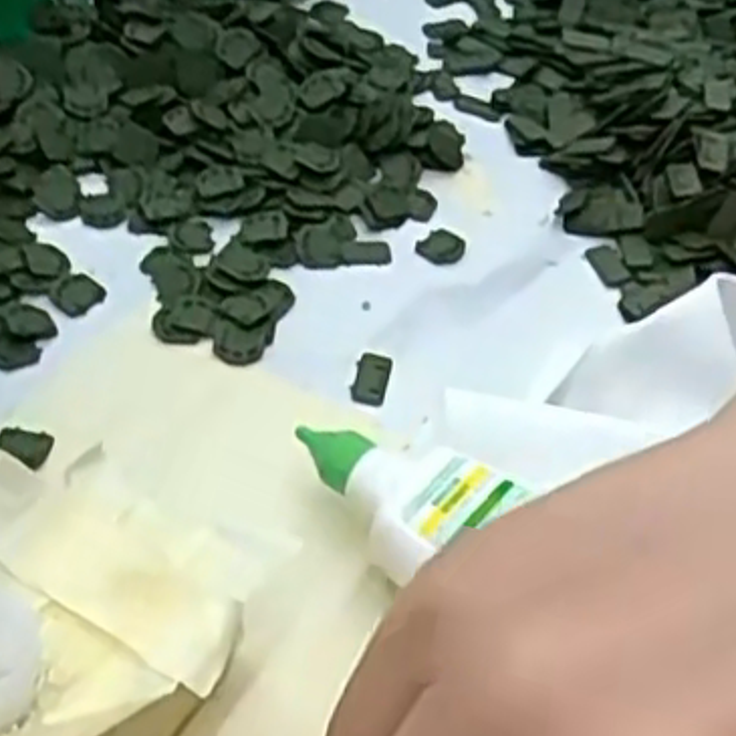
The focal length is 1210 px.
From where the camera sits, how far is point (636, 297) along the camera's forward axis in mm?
292

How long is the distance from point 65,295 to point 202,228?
3.9cm

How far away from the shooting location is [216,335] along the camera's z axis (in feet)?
0.89

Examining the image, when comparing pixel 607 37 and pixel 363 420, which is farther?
pixel 607 37

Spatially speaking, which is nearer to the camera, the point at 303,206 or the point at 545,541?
the point at 545,541

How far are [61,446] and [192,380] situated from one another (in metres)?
0.03

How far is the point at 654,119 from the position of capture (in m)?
0.32

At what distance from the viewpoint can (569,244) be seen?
12.04 inches

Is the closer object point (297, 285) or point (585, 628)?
point (585, 628)

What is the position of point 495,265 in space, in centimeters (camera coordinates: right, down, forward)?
(3.1, -2.5, 29.5)

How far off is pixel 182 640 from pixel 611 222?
0.17 meters

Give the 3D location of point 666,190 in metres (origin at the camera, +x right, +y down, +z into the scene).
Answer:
(0.075, -0.044, 0.304)

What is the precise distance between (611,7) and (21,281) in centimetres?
19.8

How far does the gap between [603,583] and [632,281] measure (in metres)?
0.17

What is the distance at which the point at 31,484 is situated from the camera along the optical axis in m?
0.20

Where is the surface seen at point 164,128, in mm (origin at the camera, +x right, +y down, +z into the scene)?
(-53, -62, 313)

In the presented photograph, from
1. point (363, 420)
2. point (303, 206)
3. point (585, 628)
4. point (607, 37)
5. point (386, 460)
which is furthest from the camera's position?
point (607, 37)

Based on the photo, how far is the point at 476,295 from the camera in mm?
289

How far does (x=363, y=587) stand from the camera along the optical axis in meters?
0.23

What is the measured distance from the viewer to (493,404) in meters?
0.25

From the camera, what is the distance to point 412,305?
0.29 m

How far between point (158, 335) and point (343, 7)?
0.486 feet

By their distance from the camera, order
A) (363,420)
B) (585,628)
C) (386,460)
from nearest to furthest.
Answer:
(585,628) < (386,460) < (363,420)
